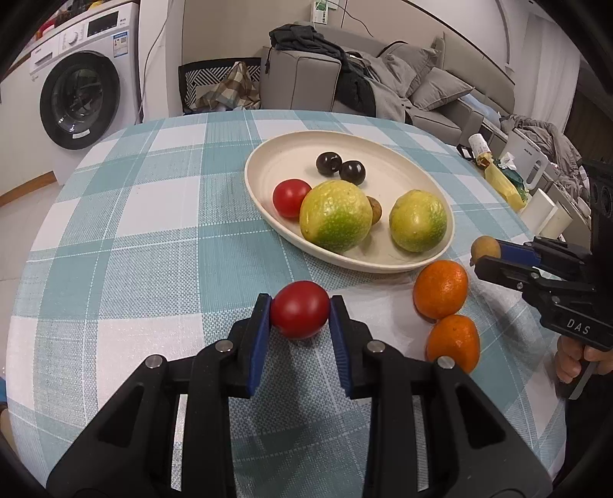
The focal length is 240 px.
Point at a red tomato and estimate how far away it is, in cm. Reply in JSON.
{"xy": [301, 307], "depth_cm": 10.7}
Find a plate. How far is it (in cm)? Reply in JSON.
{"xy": [288, 156], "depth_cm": 23.6}
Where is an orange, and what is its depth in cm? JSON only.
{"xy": [454, 338], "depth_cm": 10.1}
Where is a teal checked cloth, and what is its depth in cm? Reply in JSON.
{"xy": [154, 248], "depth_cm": 15.1}
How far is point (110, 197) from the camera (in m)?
0.18
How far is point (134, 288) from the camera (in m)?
0.13
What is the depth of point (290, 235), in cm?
13.9
